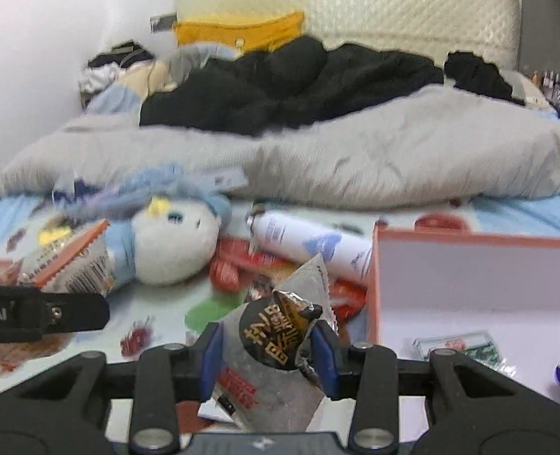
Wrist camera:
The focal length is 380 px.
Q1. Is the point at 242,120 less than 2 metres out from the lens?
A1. Yes.

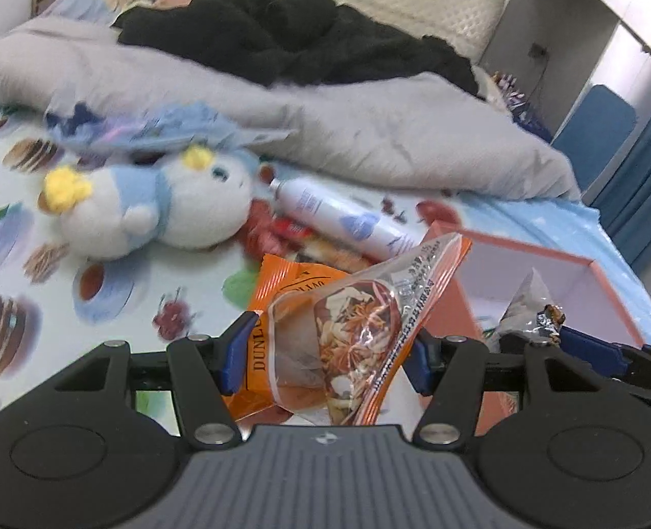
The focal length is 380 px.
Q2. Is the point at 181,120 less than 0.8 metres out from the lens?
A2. Yes.

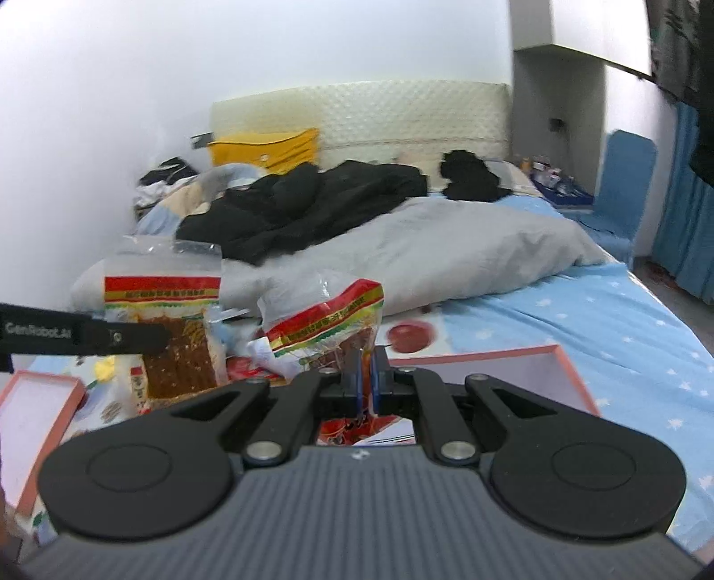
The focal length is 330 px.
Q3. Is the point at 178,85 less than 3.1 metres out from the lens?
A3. Yes.

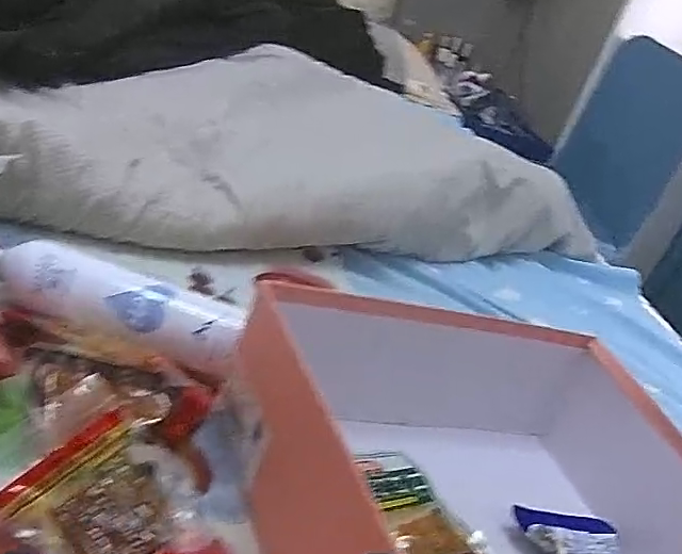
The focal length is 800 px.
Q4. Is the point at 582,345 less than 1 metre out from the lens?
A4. Yes.

